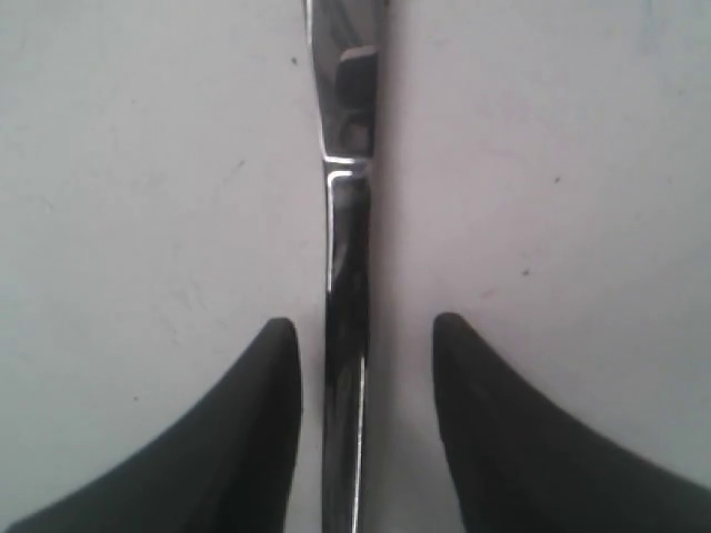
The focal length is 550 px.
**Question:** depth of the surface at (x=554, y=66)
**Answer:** 0.113 m

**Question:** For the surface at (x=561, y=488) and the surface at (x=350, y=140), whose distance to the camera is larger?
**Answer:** The surface at (x=350, y=140)

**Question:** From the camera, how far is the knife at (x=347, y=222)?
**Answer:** 0.120 m

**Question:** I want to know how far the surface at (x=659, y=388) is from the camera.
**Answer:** 0.123 m

